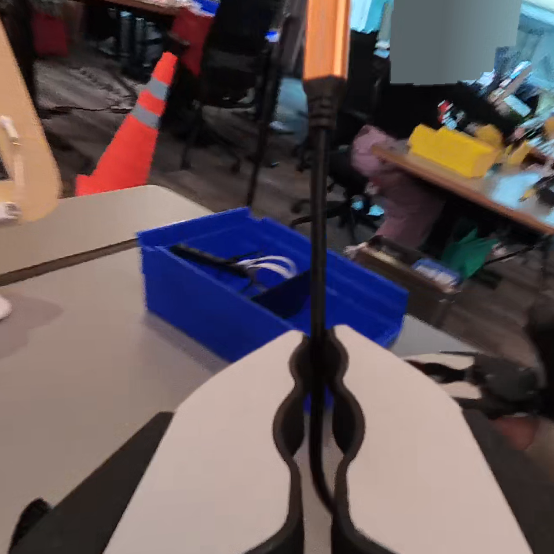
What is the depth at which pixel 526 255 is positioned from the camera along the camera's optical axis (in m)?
3.498

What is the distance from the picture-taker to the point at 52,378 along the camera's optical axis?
0.485 m

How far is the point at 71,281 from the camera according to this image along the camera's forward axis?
0.649 metres

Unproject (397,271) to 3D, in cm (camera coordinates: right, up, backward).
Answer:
(47.0, -0.2, -177.7)

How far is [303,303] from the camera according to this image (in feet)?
2.307

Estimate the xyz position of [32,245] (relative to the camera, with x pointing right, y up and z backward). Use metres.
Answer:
(-0.330, 0.029, -0.705)

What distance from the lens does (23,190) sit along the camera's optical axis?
529 millimetres

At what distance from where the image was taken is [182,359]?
0.554m

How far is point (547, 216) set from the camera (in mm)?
1665

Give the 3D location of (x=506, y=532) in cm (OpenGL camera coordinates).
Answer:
(3.5, -3.8, -6.0)

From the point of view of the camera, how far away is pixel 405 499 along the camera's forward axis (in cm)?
6.8

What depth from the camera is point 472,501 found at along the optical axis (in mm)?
66
